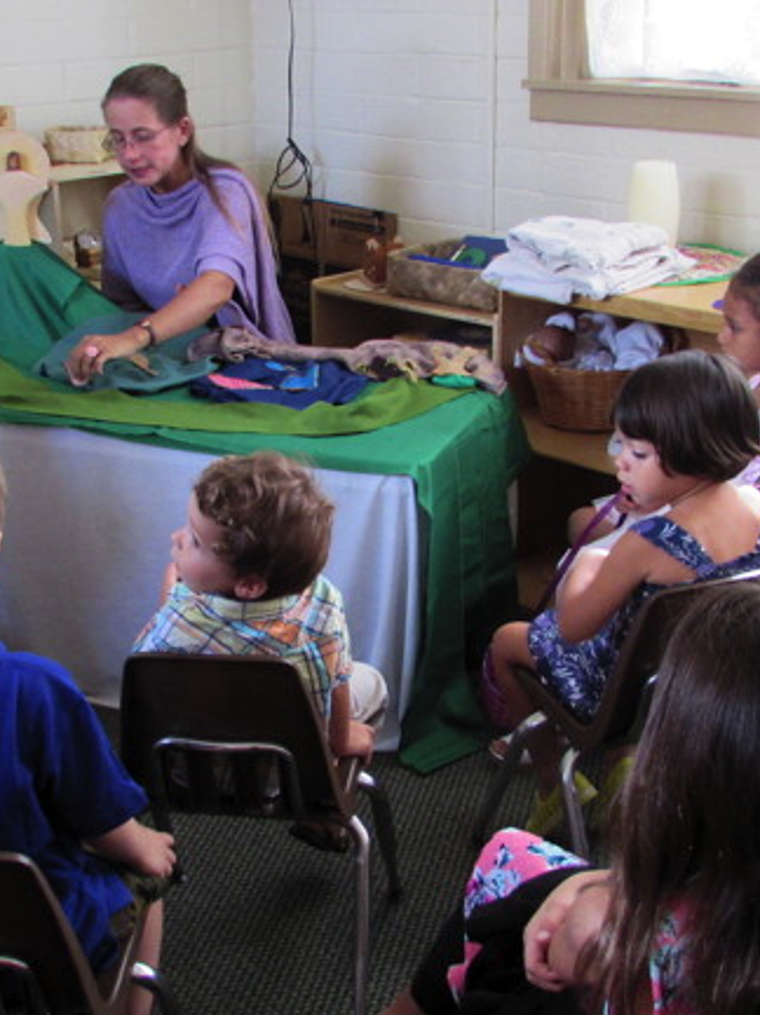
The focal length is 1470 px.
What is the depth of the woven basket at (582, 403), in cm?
340.4
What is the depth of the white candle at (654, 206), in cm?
340.6
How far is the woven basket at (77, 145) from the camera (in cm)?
414.6
